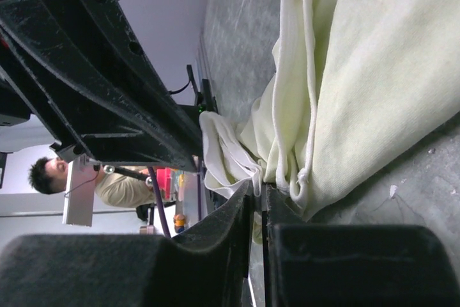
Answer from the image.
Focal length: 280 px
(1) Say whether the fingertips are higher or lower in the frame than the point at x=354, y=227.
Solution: higher
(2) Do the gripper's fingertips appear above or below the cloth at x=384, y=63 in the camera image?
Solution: below
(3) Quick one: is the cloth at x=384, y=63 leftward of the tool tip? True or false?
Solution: false
